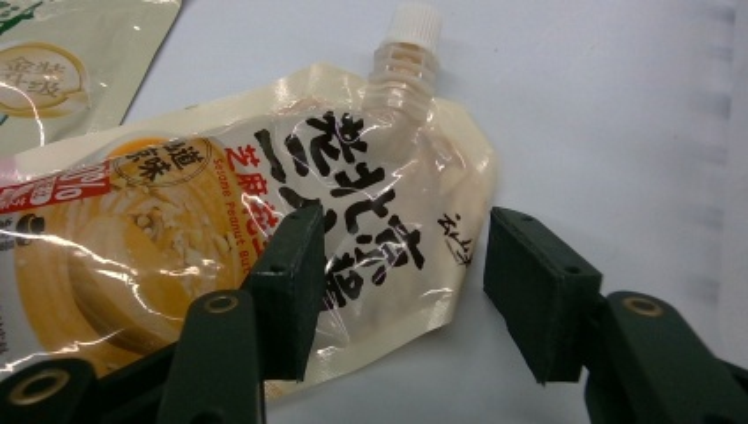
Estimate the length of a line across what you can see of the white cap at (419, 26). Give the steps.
Real size ≈ 1.9 cm
Edge pixels: (392, 20), (440, 32)
Size in pixels = sqrt((440 - 392)^2 + (32 - 20)^2) = 49 px
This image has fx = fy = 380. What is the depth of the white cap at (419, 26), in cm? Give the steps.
Depth = focal length * real size / size in pixels = 380 * 1.9 / 49 = 14.7 cm
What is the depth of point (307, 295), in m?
0.078
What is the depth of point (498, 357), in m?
0.102
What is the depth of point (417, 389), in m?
0.098
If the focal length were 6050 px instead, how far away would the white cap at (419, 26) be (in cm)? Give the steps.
Depth = focal length * real size / size in pixels = 6050 * 1.9 / 49 = 234.6 cm
